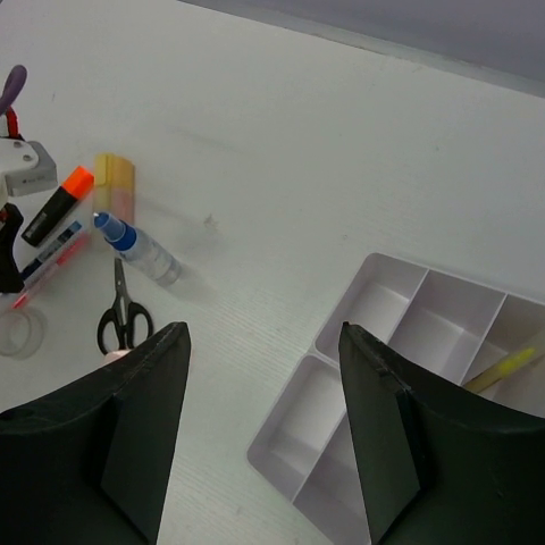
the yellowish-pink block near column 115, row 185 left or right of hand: left
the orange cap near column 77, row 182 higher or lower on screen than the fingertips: higher
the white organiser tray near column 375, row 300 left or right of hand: right
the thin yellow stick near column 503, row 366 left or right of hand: right
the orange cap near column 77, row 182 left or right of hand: left
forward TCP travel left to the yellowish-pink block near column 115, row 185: 30.9 cm
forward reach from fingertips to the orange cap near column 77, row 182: 32.5 cm
